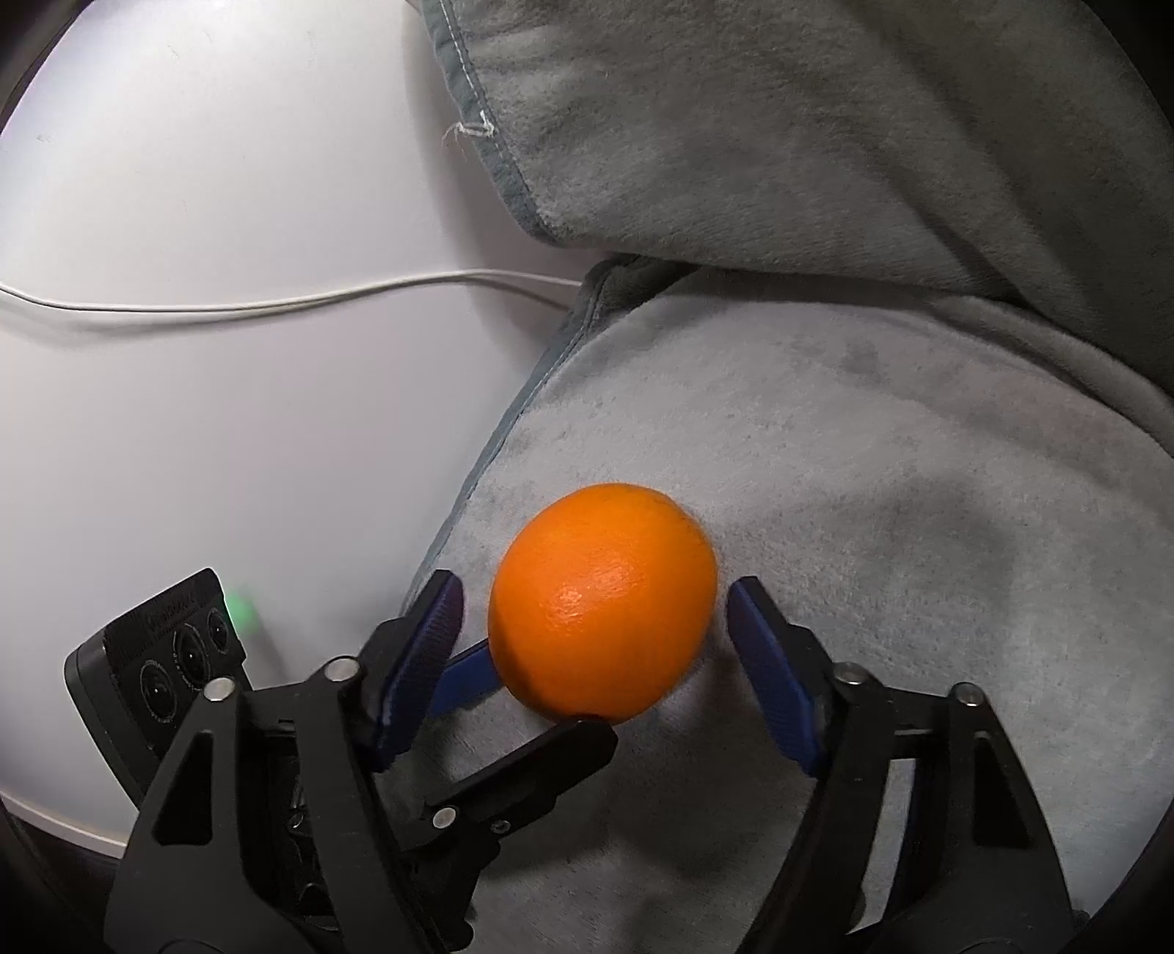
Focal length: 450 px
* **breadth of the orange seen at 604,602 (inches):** 2.4
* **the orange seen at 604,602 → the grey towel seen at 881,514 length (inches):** 3.5
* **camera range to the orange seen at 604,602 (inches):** 4.1
